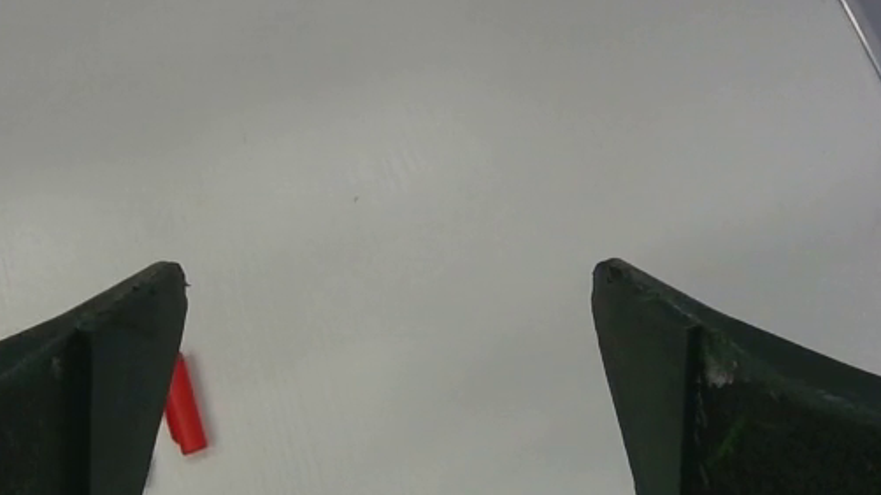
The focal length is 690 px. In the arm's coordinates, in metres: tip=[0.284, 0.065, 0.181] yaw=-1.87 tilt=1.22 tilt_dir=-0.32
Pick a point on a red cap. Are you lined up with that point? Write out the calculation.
Red cap: at (183, 406)
Spot straight below the gripper: (370, 356)
Gap right in the image ≈ -0.079 m
Gap up in the image ≈ -0.021 m
Image right, in the arm's axes = (cos(yaw), sin(yaw)) = (cos(-1.87), sin(-1.87)) = (-0.295, -0.956)
Image up, in the arm's axes = (-sin(yaw), cos(yaw)) = (0.956, -0.295)
Move = gap right × image right + gap up × image up = -0.079 × (-0.295, -0.956) + (-0.021) × (0.956, -0.295) = (0.003, 0.082) m
New position = tip + move = (0.284, 0.065) + (0.003, 0.082) = (0.287, 0.147) m
Distance to move = √(0.003² + 0.082²) = 0.082 m
Lined up (within 0.02 m)? 0.082 ≥ 0.02, so no
